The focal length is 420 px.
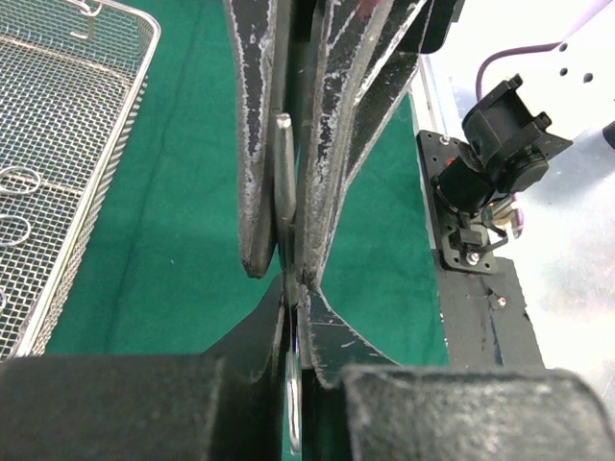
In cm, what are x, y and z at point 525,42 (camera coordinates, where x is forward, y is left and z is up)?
(67.6, -35.0, 30.3)

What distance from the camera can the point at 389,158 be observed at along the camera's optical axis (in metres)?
0.501

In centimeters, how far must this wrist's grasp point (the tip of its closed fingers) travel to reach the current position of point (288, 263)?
5.9

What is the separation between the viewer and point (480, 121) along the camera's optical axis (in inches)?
16.05

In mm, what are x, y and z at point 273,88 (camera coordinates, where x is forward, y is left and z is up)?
(78, 7, 27)

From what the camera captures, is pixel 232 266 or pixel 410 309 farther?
pixel 410 309

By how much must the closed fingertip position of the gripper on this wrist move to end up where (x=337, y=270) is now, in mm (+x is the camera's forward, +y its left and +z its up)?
(247, -33, -19)

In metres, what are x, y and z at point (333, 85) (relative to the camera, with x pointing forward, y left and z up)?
(0.076, -0.005, 0.026)

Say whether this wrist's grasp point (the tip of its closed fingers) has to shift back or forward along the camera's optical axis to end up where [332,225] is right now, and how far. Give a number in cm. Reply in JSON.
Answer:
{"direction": "back", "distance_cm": 5.7}

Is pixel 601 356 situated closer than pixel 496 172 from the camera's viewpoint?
No

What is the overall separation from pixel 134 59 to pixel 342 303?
0.322 m

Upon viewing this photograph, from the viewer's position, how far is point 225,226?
14.80 inches

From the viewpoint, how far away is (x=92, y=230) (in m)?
0.329

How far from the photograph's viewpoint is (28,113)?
359 millimetres

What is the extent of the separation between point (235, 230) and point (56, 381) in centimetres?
35.0

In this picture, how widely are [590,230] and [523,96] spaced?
0.981 feet

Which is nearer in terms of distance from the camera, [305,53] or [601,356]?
[305,53]

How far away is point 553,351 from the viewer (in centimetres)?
44.2

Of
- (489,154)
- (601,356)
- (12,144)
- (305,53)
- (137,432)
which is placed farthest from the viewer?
(601,356)

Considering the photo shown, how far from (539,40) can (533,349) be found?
0.508 meters

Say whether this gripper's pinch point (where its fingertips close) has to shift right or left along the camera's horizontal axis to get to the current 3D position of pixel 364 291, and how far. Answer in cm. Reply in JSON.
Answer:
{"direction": "right", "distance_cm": 5.9}

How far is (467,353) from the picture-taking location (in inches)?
15.86

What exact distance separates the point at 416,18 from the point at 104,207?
307 millimetres

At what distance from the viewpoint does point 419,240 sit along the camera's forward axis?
1.489ft

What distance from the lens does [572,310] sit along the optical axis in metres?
0.484

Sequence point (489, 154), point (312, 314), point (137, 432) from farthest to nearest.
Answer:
point (489, 154)
point (312, 314)
point (137, 432)

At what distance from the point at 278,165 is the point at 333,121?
0.53 inches
